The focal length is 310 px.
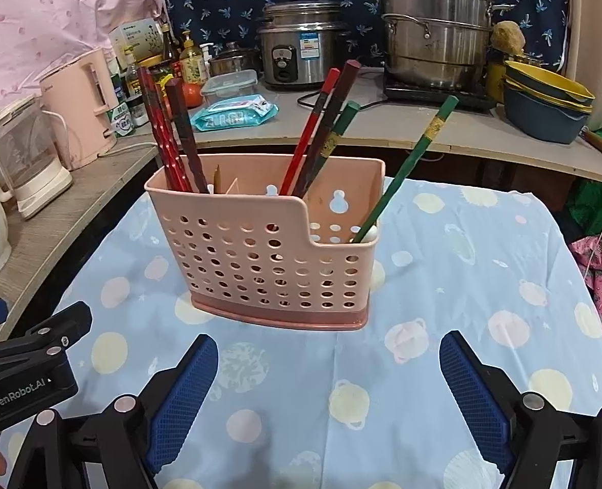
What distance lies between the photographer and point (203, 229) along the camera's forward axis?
0.240 meters

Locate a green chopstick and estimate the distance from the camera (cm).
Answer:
(412, 158), 21.9 cm

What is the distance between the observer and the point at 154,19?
0.921 m

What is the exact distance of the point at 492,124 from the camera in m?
0.584

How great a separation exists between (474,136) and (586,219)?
460 mm

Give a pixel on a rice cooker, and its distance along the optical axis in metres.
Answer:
(303, 45), 0.705 metres

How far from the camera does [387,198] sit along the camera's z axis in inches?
9.29

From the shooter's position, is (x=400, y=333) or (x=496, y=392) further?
(x=400, y=333)

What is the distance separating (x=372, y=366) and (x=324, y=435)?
2.94 inches

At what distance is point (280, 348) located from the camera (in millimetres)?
280

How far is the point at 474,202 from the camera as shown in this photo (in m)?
0.416

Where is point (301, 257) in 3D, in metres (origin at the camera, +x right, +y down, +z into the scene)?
(0.000, 0.010, 0.240)

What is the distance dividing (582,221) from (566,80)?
390mm

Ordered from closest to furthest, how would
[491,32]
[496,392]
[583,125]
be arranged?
[496,392]
[583,125]
[491,32]

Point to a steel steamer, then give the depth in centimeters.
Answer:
(435, 24), 51.6 centimeters

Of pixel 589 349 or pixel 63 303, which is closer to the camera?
pixel 589 349

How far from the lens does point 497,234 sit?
0.364 m

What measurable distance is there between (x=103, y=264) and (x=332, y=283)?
0.334 metres

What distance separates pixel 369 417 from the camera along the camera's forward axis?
223 mm

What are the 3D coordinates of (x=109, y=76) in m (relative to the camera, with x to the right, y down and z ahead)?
(-0.422, -0.362, 0.518)
